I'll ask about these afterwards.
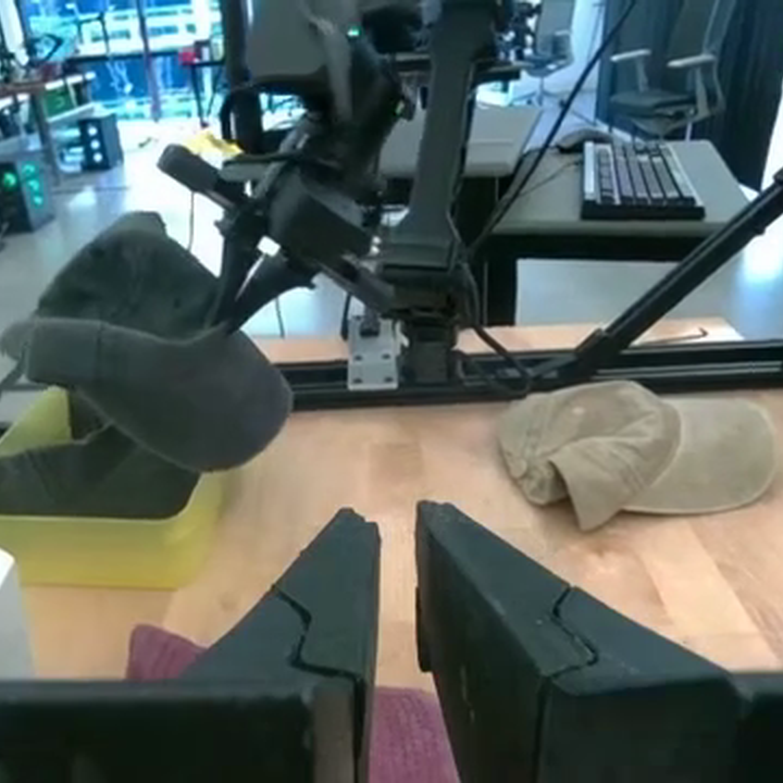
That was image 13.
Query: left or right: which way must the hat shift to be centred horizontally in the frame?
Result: left
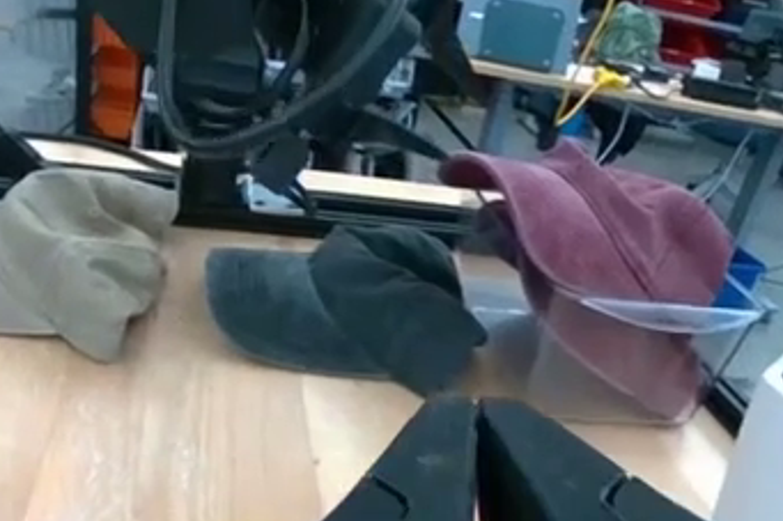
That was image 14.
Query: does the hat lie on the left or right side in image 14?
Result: left
